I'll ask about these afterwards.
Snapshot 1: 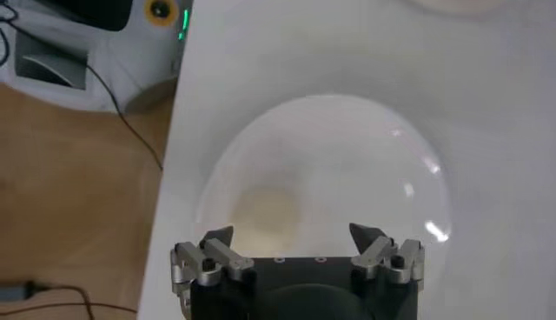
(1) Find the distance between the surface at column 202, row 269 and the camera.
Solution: approx. 15 cm
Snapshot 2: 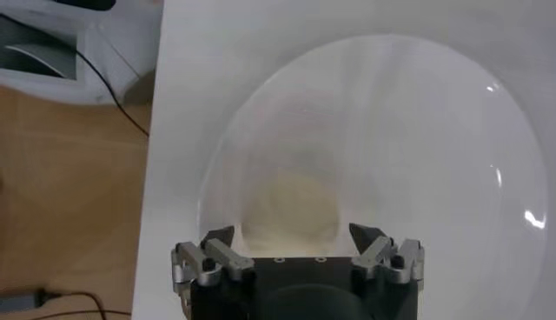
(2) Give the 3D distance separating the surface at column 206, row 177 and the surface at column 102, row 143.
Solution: approx. 87 cm
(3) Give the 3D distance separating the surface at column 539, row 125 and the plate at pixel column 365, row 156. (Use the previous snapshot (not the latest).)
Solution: approx. 28 cm
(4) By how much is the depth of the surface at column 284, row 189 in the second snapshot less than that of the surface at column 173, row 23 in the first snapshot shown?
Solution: 54 cm
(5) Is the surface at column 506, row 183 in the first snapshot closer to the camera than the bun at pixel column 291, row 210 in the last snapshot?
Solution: nope
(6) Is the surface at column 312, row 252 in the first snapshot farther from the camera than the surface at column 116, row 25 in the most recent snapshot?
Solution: nope
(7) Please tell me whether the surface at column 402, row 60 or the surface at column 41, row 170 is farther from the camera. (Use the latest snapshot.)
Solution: the surface at column 41, row 170
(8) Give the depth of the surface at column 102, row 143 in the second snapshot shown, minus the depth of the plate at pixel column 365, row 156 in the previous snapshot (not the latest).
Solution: 56 cm
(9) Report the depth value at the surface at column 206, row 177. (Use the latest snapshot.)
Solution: approx. 22 cm
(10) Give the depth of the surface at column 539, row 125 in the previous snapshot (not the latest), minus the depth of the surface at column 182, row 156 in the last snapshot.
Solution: 17 cm
